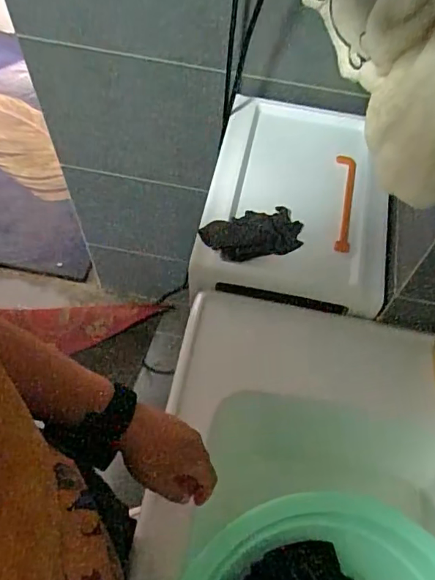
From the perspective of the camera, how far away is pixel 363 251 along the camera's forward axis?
2.178ft

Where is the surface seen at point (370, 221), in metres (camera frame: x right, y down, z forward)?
(0.215, -0.096, 0.684)

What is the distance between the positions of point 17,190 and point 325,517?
60.26 inches

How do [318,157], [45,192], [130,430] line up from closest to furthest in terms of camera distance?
1. [130,430]
2. [318,157]
3. [45,192]

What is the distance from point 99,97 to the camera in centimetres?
88.4

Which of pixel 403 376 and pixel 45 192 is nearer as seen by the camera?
pixel 403 376

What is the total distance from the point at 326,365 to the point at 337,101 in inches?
17.67

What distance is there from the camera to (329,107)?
0.84 metres

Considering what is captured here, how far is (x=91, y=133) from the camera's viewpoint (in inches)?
38.63

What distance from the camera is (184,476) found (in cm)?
45.9

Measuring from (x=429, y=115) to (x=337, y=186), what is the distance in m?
0.31

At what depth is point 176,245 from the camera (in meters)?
1.34

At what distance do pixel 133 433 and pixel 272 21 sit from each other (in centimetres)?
55.2

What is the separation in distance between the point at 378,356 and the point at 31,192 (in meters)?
1.40

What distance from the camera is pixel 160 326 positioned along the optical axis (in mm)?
1422

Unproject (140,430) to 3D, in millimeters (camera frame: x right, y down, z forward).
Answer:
(-67, 125, 442)

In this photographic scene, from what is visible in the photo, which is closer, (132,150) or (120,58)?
(120,58)

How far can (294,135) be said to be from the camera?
77.3 centimetres

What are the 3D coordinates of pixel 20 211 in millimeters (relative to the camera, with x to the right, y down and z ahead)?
(-648, -260, 1664)

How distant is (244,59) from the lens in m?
0.74

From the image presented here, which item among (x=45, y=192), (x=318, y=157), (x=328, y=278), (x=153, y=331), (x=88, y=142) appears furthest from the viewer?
(x=45, y=192)

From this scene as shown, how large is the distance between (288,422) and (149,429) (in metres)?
0.32

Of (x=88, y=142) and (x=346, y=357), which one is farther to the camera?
(x=88, y=142)
